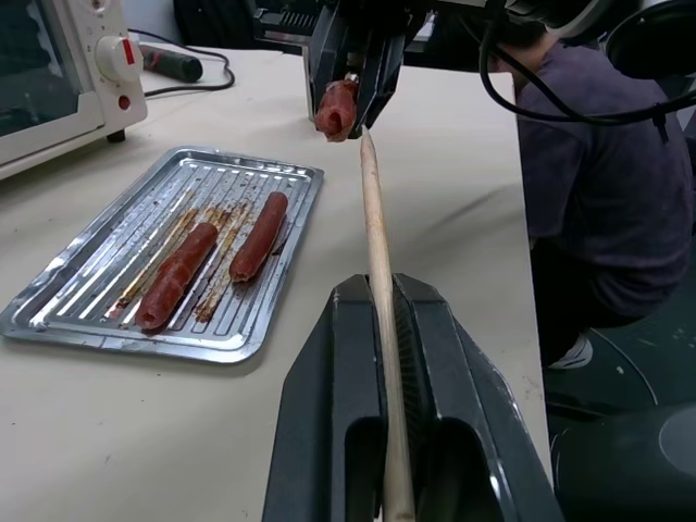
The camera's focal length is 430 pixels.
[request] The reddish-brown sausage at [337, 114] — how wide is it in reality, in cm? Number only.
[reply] 1.5
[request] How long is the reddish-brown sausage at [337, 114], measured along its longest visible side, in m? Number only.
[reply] 0.024
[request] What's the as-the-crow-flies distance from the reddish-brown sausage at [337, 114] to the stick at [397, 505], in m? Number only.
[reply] 0.132
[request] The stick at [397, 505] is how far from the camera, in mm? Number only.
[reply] 63
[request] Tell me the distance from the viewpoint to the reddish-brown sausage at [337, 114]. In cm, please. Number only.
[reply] 15.8
